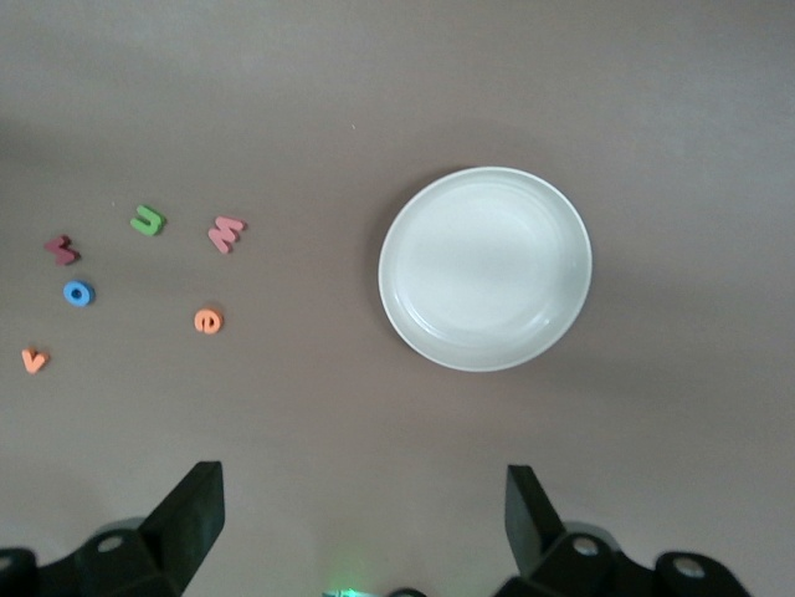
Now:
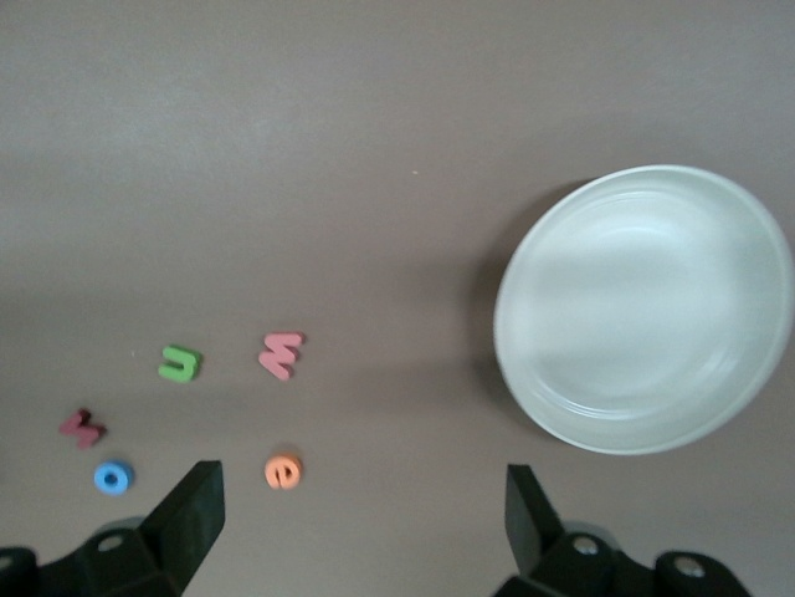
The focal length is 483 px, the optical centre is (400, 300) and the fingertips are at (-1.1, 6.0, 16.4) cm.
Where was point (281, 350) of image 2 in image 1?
[226, 230]
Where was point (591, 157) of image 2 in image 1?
[480, 151]
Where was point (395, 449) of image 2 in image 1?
[294, 326]
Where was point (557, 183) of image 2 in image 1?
[452, 163]
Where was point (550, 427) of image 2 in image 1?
[408, 339]
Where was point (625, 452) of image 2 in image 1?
[455, 367]
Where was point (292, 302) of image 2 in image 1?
[242, 197]
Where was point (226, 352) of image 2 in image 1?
[185, 221]
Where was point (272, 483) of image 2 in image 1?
[198, 326]
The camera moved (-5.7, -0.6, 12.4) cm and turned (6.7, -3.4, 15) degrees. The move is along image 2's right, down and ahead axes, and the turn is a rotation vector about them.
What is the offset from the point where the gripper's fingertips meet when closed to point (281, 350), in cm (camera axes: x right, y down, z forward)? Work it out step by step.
In image 1: (226, 230)
Lens distortion: small
Without the rotation = (226, 230) rotated by (-6.7, 3.4, -15) degrees = (254, 330)
Disparity in x = 254 − 281 = -27 px
Pixels from centre = 254 − 400 = -146 px
Depth = (focal length × move right − pixels from centre × move ahead) ÷ disparity = (483 × (-5.7) − (-146) × 12.4) ÷ (-27) = (-2753.1 − (-1810.4)) ÷ (-27) = -942.7 ÷ (-27) = 34.9 cm
Right of the camera = (x − centre x) × depth ÷ focal length = (281 − 400) × 34.9 ÷ 483 = -8.6 cm
Down from the camera = (y − centre y) × depth ÷ focal length = (350 − 300) × 34.9 ÷ 483 = 3.6 cm
From the fingertips = (right, down, depth) − fingertips = (-8.6, 3.6, 34.9) − (-1.1, 6.0, 16.4) = (-7.5, -2.4, 18.5) cm
Between the fingers? no
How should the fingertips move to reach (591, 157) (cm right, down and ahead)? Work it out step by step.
In image 1: (480, 151)
Lens distortion: small
Without the rotation = (480, 151) rotated by (-6.7, 3.4, -15) degrees = (473, 191)
Disparity in x = 473 − 591 = -118 px
Pixels from centre = 473 − 400 = 73 px
Depth = (focal length × move right − pixels from centre × move ahead) ÷ disparity = (483 × (-5.7) − 73 × 12.4) ÷ (-118) = (-2753.1 − 905.2) ÷ (-118) = -3658.3 ÷ (-118) = 31.0 cm
Right of the camera ≈ 12.4 cm
Down from the camera ≈ -9.3 cm
From the fingertips = (right, down, depth) − fingertips = (12.4, -9.3, 31.0) − (-1.1, 6.0, 16.4) = (13.5, -15.3, 14.6) cm
Between the fingers? no
